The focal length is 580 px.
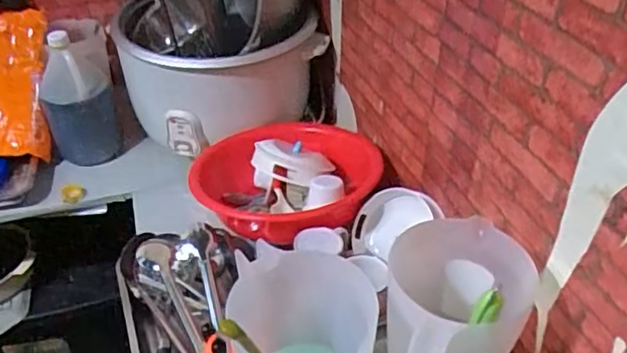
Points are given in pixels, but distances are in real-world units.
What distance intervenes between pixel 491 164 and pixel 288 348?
0.370m

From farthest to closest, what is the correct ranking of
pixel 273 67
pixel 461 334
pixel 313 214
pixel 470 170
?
pixel 273 67, pixel 313 214, pixel 470 170, pixel 461 334

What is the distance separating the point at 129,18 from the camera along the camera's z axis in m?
1.320

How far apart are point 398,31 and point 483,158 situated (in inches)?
13.79

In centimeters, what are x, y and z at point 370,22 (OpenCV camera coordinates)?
(10.4, -28.1, 106.9)

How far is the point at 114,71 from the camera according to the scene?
1.217 meters

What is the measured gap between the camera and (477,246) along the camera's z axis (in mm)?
773

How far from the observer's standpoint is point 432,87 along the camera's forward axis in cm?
92.5

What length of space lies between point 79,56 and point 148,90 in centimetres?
15.9

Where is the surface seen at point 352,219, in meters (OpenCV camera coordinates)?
(0.067, 0.074, 1.017)

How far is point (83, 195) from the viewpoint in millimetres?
1176

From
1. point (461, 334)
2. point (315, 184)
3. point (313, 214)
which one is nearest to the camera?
point (461, 334)

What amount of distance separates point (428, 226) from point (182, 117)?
596mm

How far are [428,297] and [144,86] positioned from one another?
68.2 cm

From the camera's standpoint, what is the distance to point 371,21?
3.496 ft

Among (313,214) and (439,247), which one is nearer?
(439,247)

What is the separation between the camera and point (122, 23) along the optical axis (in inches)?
53.44

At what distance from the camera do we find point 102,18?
51.44 inches

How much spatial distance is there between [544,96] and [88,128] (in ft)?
2.891

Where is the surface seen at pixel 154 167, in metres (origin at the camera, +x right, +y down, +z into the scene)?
(-0.347, -0.019, 1.258)

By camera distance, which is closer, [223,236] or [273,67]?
[223,236]

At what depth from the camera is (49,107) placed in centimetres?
114.9

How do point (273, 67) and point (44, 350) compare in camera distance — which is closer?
point (273, 67)
